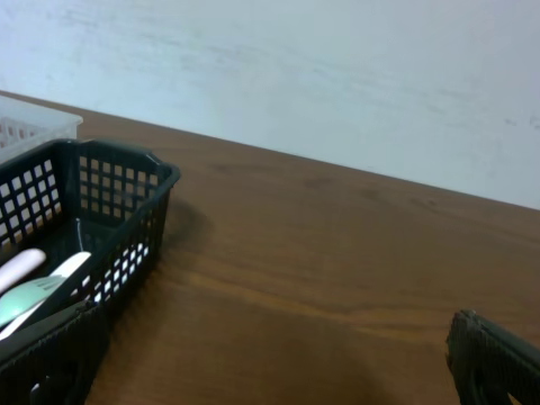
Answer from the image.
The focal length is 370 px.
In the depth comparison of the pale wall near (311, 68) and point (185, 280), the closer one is point (185, 280).
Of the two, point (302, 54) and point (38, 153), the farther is point (302, 54).
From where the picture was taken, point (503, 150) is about 55 cm away.
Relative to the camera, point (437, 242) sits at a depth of 46 cm.
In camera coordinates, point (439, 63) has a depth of 50 cm.
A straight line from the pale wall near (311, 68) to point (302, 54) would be 2 cm long.
